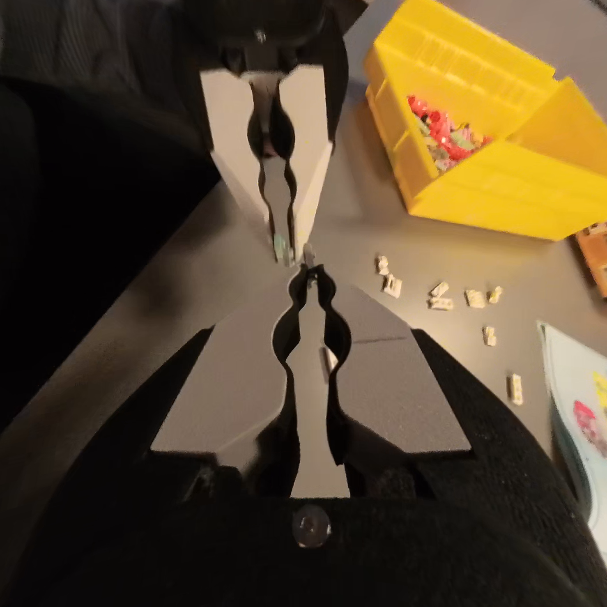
The estimated depth of the point at (379, 205) from the camera is 31.6 centimeters.
The estimated depth of the point at (286, 407) from the camera is 7.5 centimeters.
The estimated depth of the point at (363, 8) from the camera is 228.8 centimeters.
The estimated depth of the point at (500, 113) from the camera is 45.3 centimeters.
The estimated depth of the point at (304, 160) from the camera is 17.1 centimeters.
The estimated depth of the point at (381, 141) from the camera is 36.7 centimeters.
